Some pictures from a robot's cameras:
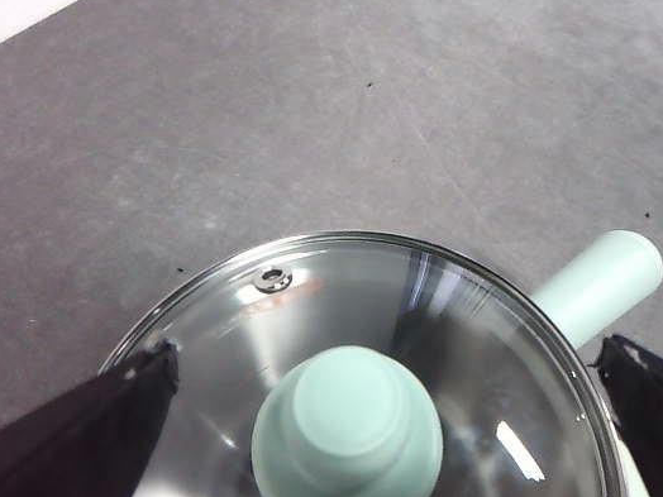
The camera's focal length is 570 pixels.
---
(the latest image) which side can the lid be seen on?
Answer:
right
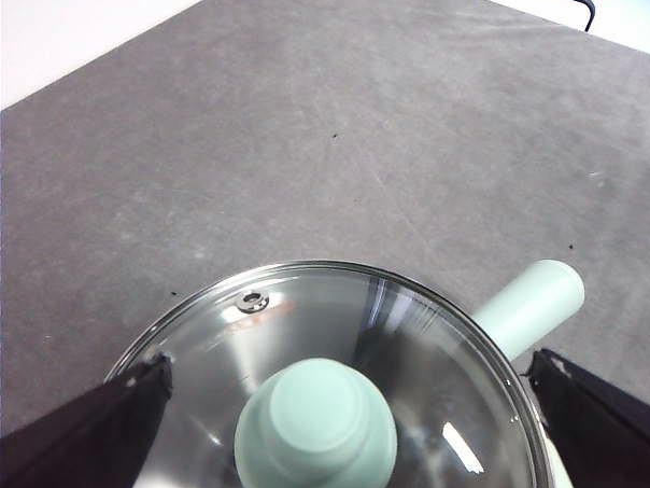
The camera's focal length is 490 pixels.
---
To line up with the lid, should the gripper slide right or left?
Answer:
right
